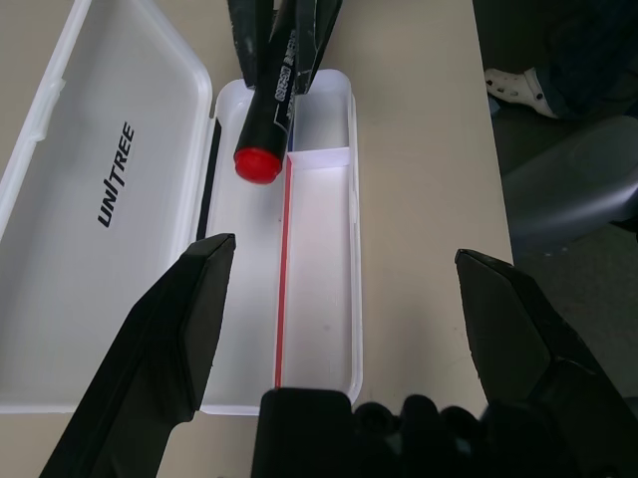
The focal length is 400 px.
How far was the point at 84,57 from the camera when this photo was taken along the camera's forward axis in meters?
0.168

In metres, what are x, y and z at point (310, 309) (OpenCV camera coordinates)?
(-0.004, 0.034, 0.197)

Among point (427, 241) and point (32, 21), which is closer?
point (427, 241)

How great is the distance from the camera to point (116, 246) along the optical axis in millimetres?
175

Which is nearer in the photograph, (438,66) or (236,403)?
(236,403)

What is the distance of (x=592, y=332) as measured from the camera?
2.736ft

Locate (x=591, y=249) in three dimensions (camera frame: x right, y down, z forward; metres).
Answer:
(0.633, 0.020, 0.905)

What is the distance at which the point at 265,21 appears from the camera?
0.543 ft

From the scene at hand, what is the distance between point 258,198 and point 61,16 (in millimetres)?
278

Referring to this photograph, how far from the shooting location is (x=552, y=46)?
103.4 centimetres

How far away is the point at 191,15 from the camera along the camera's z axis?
0.313 metres

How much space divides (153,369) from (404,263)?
0.481 feet

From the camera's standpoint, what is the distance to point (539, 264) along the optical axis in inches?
35.75

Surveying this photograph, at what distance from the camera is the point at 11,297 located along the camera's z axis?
0.129 metres

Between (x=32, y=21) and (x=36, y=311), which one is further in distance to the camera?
(x=32, y=21)

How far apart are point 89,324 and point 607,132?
0.411m

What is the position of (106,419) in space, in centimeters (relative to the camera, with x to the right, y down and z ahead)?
(-3.4, 2.9, 6.3)

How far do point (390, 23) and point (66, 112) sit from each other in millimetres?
217

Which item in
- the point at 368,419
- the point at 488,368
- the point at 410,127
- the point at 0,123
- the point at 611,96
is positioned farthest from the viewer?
the point at 611,96

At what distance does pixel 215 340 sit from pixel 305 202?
129 millimetres

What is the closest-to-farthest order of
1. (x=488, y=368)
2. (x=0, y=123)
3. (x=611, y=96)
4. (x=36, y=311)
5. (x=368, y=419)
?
(x=368, y=419) → (x=488, y=368) → (x=36, y=311) → (x=0, y=123) → (x=611, y=96)

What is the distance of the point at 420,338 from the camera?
0.605 ft

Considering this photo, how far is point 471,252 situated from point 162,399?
0.284ft
